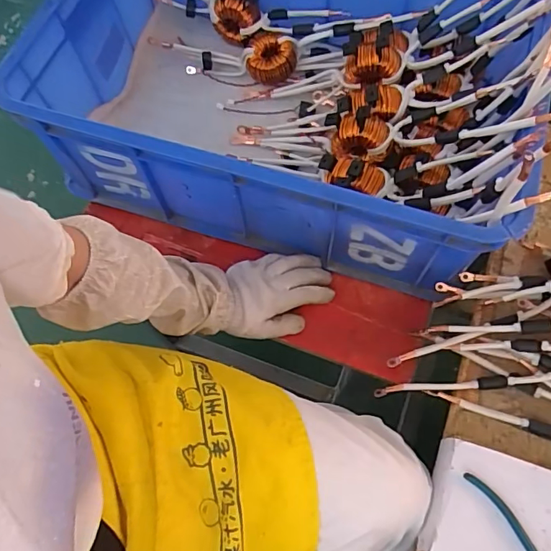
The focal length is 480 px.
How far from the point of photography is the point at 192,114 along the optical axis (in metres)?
0.790

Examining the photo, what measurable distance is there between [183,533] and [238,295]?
267mm

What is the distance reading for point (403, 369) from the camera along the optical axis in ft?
1.993

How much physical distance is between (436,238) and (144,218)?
41.6cm

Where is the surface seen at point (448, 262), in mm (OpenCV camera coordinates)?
(199, -16, 549)

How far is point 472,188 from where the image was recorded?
0.548 metres

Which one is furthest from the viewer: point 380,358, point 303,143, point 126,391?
point 303,143

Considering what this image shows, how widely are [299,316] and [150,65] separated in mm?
507

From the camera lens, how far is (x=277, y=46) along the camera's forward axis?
2.457 ft

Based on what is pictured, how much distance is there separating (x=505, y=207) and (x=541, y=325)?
14.7 cm

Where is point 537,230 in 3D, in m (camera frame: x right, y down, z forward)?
(0.348, -0.061, 0.635)

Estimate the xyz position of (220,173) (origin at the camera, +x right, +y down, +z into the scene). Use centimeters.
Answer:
(-5.9, -11.2, 52.1)

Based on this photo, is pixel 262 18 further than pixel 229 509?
Yes

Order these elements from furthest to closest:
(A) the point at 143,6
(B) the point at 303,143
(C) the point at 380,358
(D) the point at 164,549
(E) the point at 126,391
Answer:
(A) the point at 143,6 > (B) the point at 303,143 > (C) the point at 380,358 > (E) the point at 126,391 > (D) the point at 164,549

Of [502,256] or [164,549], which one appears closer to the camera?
[164,549]

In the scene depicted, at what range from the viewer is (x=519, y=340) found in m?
0.534

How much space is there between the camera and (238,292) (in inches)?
24.00

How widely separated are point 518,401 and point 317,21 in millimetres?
609

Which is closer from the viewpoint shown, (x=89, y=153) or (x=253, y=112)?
(x=89, y=153)

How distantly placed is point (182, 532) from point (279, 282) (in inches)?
11.81

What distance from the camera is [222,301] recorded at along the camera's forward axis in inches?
22.75

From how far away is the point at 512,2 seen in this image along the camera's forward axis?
629 millimetres

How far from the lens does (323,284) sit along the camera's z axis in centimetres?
63.6
